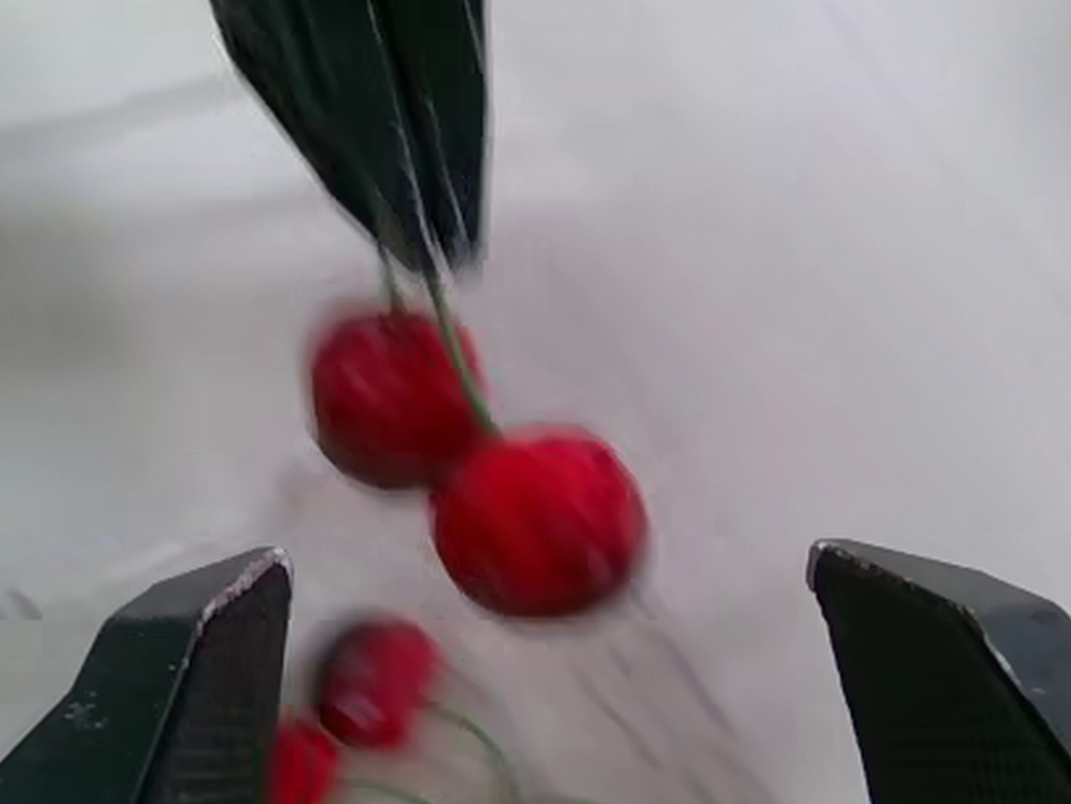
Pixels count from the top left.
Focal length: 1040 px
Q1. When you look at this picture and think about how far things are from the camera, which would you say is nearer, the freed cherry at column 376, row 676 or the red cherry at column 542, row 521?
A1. the red cherry

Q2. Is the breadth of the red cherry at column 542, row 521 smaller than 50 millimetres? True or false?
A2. true

